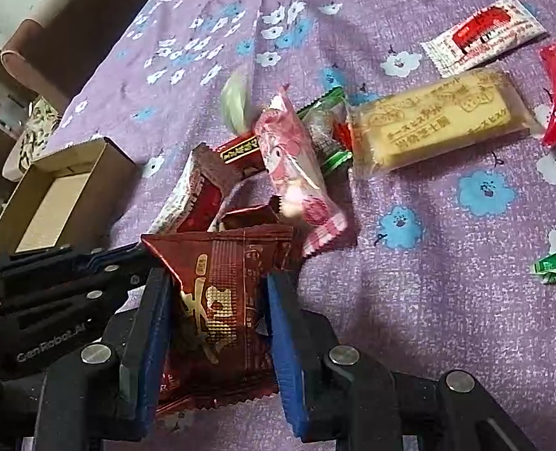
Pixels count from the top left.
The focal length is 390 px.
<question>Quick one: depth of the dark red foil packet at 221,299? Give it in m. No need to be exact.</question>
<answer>Approximately 0.11 metres.</answer>
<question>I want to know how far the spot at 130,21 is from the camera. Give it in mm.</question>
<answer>That's 1473 millimetres.</answer>
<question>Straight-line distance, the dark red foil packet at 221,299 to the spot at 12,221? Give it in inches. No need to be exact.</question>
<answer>Around 17 inches, point to point.</answer>
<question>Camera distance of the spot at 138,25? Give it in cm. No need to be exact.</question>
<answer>About 59 centimetres.</answer>
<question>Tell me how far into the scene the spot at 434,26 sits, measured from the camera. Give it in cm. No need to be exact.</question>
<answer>About 21 centimetres from the camera.</answer>
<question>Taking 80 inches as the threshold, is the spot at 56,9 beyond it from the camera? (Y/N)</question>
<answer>N.</answer>
